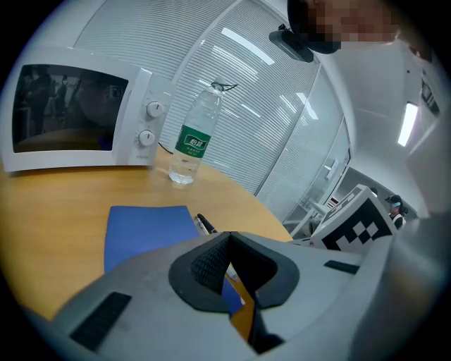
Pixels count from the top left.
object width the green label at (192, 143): 7.7 cm.
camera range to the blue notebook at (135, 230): 12.6 cm.
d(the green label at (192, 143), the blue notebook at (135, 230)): 22.8 cm.
